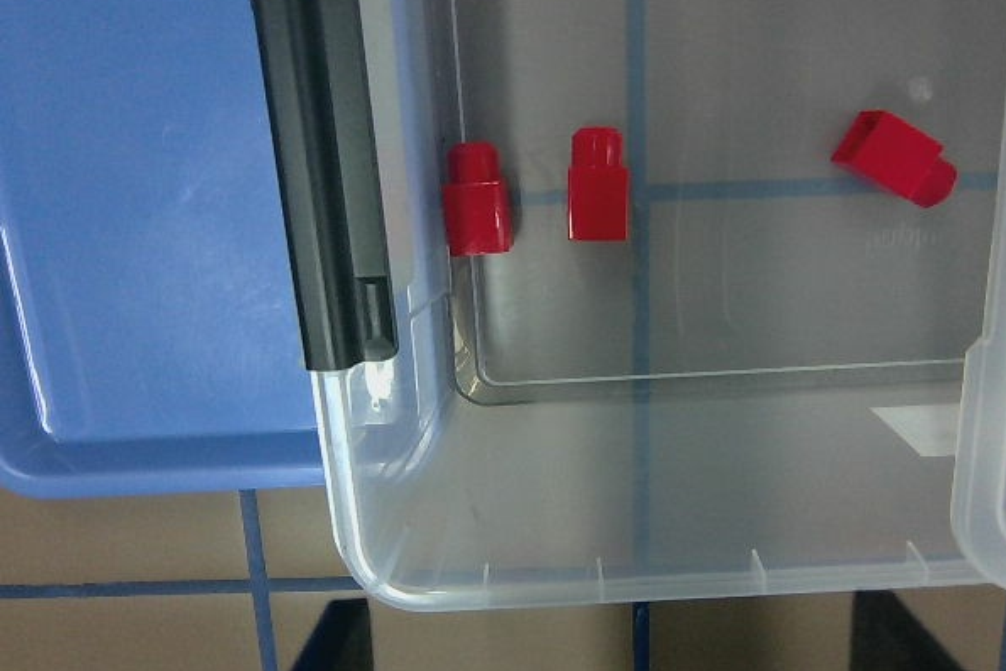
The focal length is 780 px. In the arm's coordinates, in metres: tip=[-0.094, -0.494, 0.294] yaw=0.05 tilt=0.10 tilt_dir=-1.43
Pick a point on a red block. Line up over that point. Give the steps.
Red block: pixel (885, 149)
Going straight down, the gripper lands at: (565, 321)
Error right in the image ≈ 0.162 m
Error up in the image ≈ 0.092 m
Image right, in the arm's axes = (cos(yaw), sin(yaw)) = (cos(0.05), sin(0.05)) = (0.999, 0.050)
Image up, in the arm's axes = (-sin(yaw), cos(yaw)) = (-0.050, 0.999)
Move = error right × image right + error up × image up = 0.162 × (0.999, 0.050) + 0.092 × (-0.050, 0.999) = (0.157, 0.100) m
Goal = tip + move = (-0.094, -0.494) + (0.157, 0.100) = (0.063, -0.394) m
Distance to move = √(0.157² + 0.100²) = 0.186 m
Lined up before the move (within 0.02 m)? 0.186 ≥ 0.02, so no
